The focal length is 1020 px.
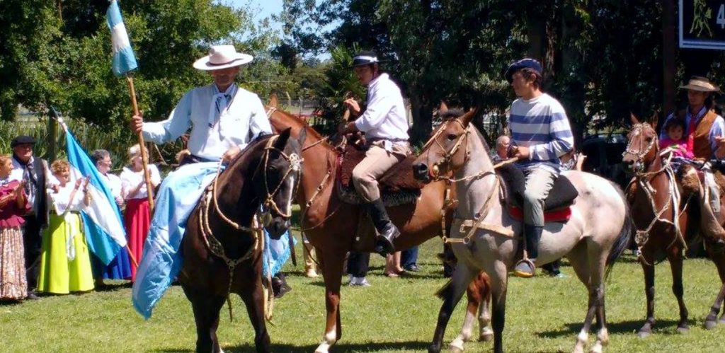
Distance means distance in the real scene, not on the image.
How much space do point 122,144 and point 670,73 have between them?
1414 cm

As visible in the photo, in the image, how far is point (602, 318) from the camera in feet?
30.9

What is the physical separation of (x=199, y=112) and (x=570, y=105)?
519 inches

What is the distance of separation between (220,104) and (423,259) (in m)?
10.7

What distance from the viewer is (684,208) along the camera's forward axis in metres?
10.9

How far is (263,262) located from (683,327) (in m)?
4.86

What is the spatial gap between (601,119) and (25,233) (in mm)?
12694

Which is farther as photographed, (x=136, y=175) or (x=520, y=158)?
(x=136, y=175)

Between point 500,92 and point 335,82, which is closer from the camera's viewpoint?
point 335,82

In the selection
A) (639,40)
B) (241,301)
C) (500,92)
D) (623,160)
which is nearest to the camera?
(623,160)

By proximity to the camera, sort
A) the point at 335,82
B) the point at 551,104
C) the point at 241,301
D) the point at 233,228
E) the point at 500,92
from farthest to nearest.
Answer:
the point at 500,92 → the point at 335,82 → the point at 241,301 → the point at 551,104 → the point at 233,228

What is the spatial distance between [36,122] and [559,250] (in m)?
19.6

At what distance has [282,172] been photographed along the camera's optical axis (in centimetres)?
709

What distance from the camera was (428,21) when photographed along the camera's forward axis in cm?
2305

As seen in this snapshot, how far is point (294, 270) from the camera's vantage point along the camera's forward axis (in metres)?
16.8

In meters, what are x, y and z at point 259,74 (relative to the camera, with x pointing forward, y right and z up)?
(48.91, -4.92, 4.87)

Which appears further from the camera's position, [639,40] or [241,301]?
[639,40]

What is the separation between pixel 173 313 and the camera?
12.1m

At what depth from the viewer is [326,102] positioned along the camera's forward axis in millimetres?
25406

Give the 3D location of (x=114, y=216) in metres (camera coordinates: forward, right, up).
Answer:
(14.35, -3.48, -0.57)

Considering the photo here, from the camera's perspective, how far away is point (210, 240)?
741 centimetres

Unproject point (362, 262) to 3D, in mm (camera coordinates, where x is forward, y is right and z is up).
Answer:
(14523, -5, -1216)

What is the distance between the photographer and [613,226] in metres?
9.45
